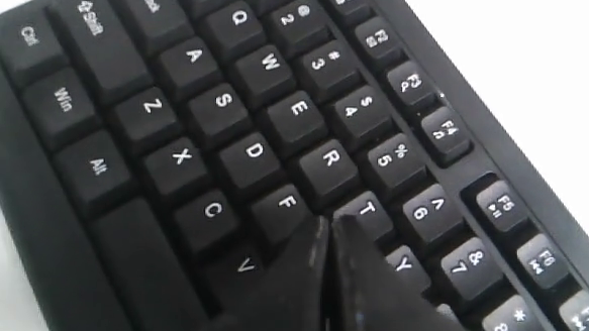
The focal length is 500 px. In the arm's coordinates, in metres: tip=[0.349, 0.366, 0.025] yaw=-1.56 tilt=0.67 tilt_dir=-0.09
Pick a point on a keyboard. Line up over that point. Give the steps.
Keyboard: pixel (234, 122)
Spot straight below the gripper: (320, 281)
Offset right in the image ≈ -0.028 m
Offset up in the image ≈ 0.046 m
Image right, in the arm's axes = (cos(yaw), sin(yaw)) = (cos(-1.56), sin(-1.56)) = (0.011, -1.000)
Image up, in the arm's axes = (-sin(yaw), cos(yaw)) = (1.000, 0.011)
Move = offset right × image right + offset up × image up = -0.028 × (0.011, -1.000) + 0.046 × (1.000, 0.011) = (0.046, 0.029) m
New position = tip + move = (0.349, 0.366) + (0.046, 0.029) = (0.395, 0.395) m
Distance to move = √(0.046² + 0.029²) = 0.054 m
Lined up before moving (within 0.02 m)? 0.054 ≥ 0.02, so no
